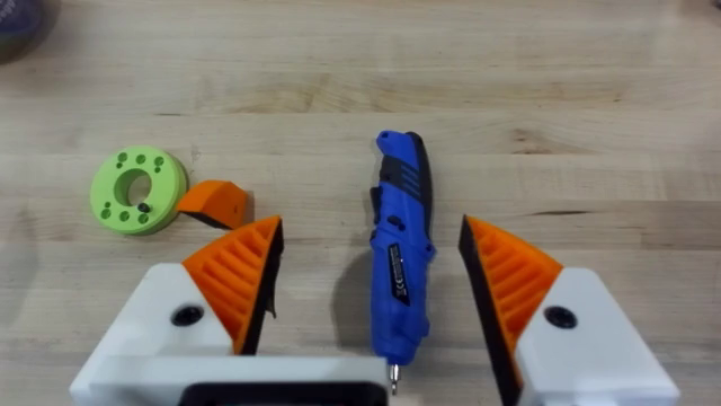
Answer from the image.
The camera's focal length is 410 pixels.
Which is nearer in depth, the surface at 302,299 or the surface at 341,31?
the surface at 302,299
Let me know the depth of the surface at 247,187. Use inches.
approximately 16.0 inches
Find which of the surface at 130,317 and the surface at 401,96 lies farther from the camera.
the surface at 401,96
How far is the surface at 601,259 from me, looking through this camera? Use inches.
approximately 14.6 inches
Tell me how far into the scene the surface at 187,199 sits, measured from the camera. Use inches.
approximately 13.2 inches
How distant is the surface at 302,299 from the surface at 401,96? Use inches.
approximately 8.7 inches
